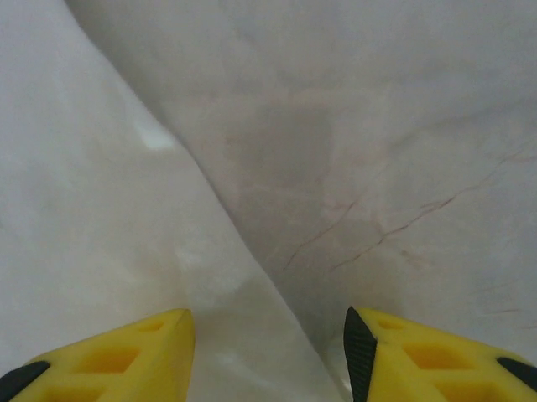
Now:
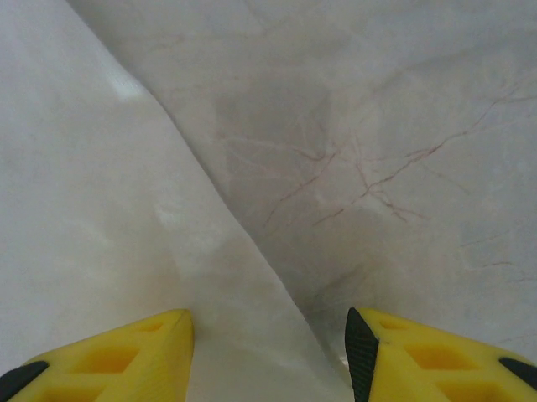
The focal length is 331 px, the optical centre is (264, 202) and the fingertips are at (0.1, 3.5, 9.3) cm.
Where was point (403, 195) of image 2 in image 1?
[417, 243]
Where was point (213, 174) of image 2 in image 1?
[238, 220]
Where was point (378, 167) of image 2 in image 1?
[394, 216]
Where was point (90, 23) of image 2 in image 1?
[132, 81]
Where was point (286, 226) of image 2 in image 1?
[305, 270]
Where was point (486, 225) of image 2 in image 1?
[496, 274]
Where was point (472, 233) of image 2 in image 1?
[483, 281]
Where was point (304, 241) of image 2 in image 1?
[322, 285]
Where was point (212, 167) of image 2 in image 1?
[237, 213]
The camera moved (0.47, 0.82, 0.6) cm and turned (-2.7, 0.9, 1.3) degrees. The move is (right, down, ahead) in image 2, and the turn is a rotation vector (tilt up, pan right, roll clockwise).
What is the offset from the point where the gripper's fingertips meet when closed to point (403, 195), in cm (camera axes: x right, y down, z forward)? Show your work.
Match in image 1: (417, 243)
Lens distortion: small
Corrected for the turn = (417, 243) rotated by (2.7, -0.9, -1.3) degrees = (411, 224)
Shift in y = 224 - 195 = 29 px
Pixels from centre = 224 - 202 = 22 px
Depth = (focal length * move down - pixels from centre * move ahead) / shift = (331 * 0.82 - 22 * 0.6) / 29 = (271.42 - 13.2) / 29 = 258.22 / 29 = 8.9 cm
Right of the camera = (x - centre x) * depth / focal length = (403 - 264) * 8.9 / 331 = 3.7 cm
Down from the camera = (y - centre y) * depth / focal length = (195 - 202) * 8.9 / 331 = -0.2 cm
Offset = (right, down, depth) - fingertips = (3.7, -0.2, 8.9) - (0.1, 3.5, 9.3) = (3.6, -3.7, -0.4) cm
Would closing now pinch that exact spot? no
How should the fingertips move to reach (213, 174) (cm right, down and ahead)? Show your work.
Match in image 1: (238, 220)
Lens distortion: small
Corrected for the turn = (238, 220) rotated by (2.7, -0.9, -1.3) degrees = (233, 205)
Shift in y = 205 - 174 = 31 px
Pixels from centre = 205 - 202 = 3 px
Depth = (focal length * move down - pixels from centre * move ahead) / shift = (331 * 0.82 - 3 * 0.6) / 31 = (271.42 - 1.8) / 31 = 269.62 / 31 = 8.7 cm
Right of the camera = (x - centre x) * depth / focal length = (213 - 264) * 8.7 / 331 = -1.3 cm
Down from the camera = (y - centre y) * depth / focal length = (174 - 202) * 8.7 / 331 = -0.7 cm
Offset = (right, down, depth) - fingertips = (-1.3, -0.7, 8.7) - (0.1, 3.5, 9.3) = (-1.4, -4.2, -0.6) cm
Would closing now pinch that exact spot? no
